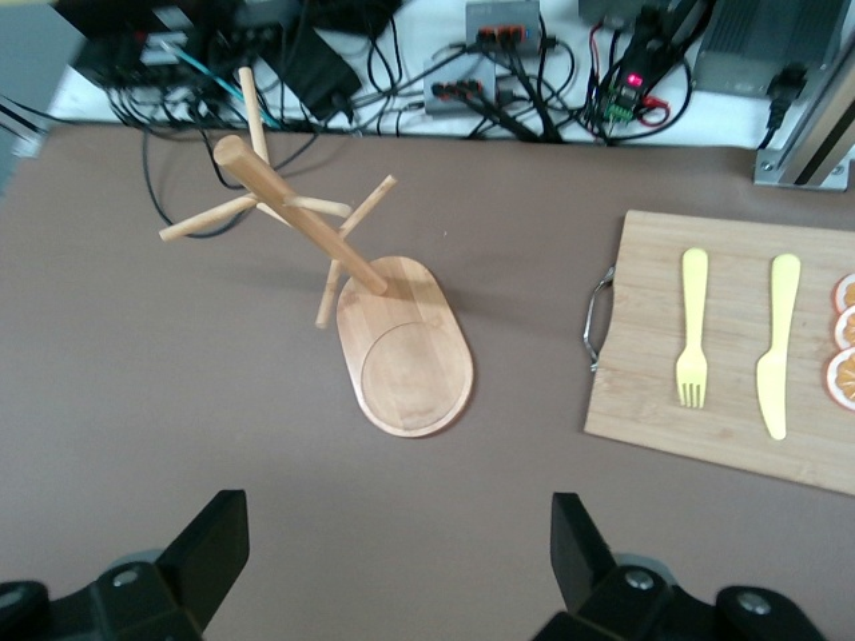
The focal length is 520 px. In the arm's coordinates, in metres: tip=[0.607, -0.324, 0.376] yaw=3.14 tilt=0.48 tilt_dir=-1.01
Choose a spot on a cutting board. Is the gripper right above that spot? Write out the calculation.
Cutting board: at (633, 407)
Going straight down, the gripper lands at: (527, 501)
Error right in the image ≈ 0.109 m
Error up in the image ≈ 0.083 m
Image right, in the arm's axes = (cos(yaw), sin(yaw)) = (cos(3.14), sin(3.14)) = (-1.000, 0.002)
Image up, in the arm's axes = (-sin(yaw), cos(yaw)) = (-0.002, -1.000)
Move = error right × image right + error up × image up = 0.109 × (-1.000, 0.002) + 0.083 × (-0.002, -1.000) = (-0.109, -0.083) m
Goal = tip + move = (0.607, -0.324) + (-0.109, -0.083) = (0.498, -0.407) m
Distance to move = √((-0.109)² + (-0.083)²) = 0.137 m
Lined up (within 0.02 m)? 0.137 ≥ 0.02, so no
